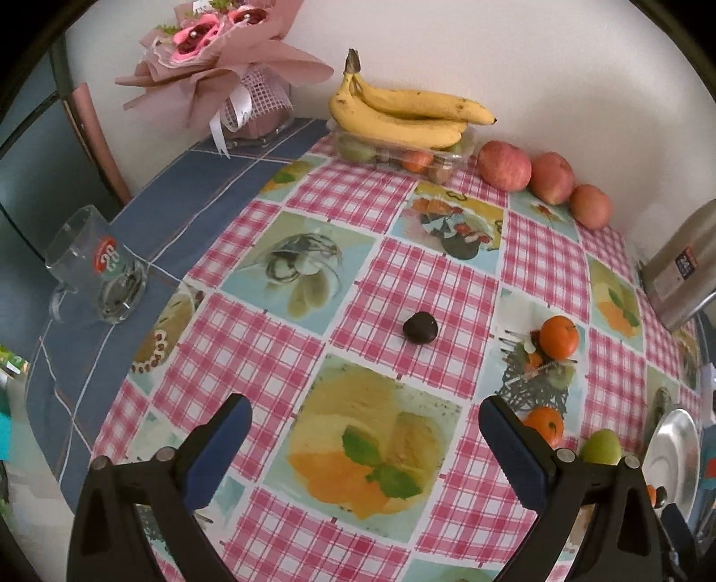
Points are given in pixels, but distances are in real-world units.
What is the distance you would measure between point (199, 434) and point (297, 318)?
0.525ft

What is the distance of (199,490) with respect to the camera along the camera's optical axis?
0.190ft

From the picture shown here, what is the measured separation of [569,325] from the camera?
19.3 cm

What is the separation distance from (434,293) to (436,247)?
0.176ft

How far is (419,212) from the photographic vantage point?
286mm

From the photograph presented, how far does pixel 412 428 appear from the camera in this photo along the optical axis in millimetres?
188

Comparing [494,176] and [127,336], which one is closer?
[127,336]

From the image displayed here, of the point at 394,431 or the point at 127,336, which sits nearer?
the point at 394,431

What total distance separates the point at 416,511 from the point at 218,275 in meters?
0.270

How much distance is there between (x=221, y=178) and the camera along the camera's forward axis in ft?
1.072

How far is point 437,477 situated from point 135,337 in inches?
12.10

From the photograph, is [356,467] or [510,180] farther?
[510,180]

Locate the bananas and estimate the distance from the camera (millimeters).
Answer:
[402,117], 295 millimeters

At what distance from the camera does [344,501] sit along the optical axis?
161 mm

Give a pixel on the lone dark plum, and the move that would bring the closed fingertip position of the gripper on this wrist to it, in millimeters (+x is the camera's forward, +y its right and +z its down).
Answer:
[419, 326], offset (77, 44, -26)

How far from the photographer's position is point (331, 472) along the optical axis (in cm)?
17.2

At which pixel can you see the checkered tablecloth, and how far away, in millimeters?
(429,278), 248 millimeters

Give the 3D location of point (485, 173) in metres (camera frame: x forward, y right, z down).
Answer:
(0.313, 0.167, -0.193)

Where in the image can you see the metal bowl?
(675, 452)

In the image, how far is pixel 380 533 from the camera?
149 mm

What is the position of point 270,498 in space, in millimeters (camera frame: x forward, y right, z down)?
(159, -67, 132)
